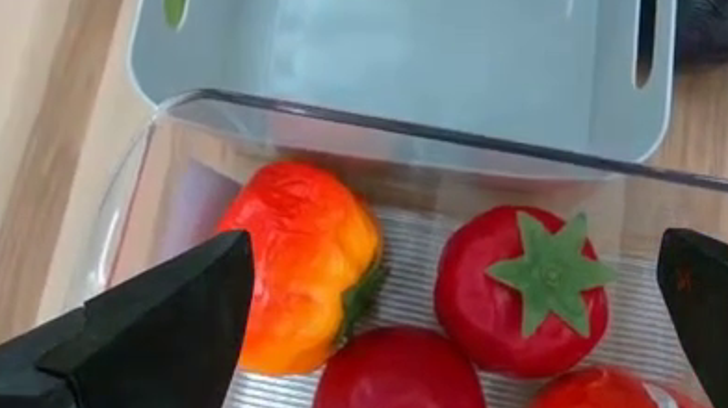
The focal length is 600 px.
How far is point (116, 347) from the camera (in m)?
0.066
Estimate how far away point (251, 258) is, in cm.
10.9
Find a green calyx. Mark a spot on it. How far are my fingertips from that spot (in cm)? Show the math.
Where the fingertips would meet: pixel (457, 262), depth ≈ 11.0 cm
Green calyx: pixel (554, 271), depth ≈ 20.9 cm
Forward = object depth - fingertip depth = 20.9 - 11.0 = 9.9 cm
Right of the fingertips ≈ 4.3 cm
Down from the fingertips ≈ 2.1 cm
Straight-line distance = √(forward² + right² + down²) = √(9.9² + 4.3² + 2.1²) = 11.0 cm
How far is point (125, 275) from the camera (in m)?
0.189
